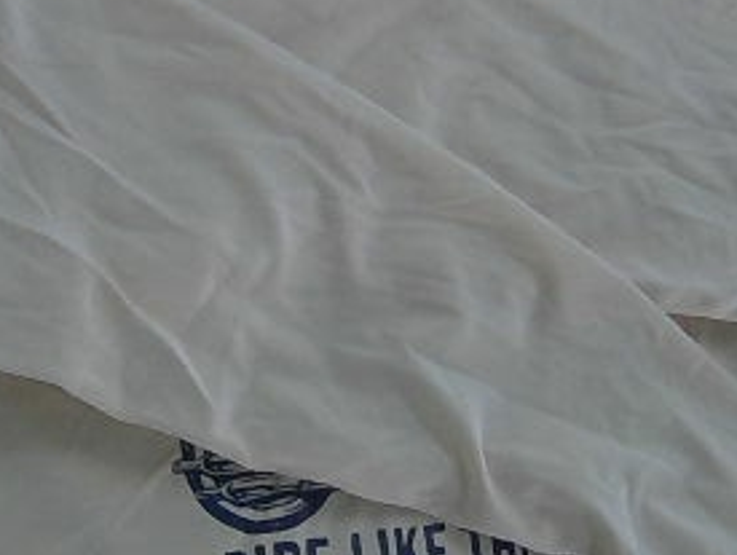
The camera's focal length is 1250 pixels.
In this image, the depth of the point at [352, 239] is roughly 0.381 m.
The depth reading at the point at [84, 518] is 0.329 m.
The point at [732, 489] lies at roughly 0.433 m from the camera.
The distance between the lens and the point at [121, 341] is 0.340 m.
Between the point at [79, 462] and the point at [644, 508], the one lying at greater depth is the point at [644, 508].
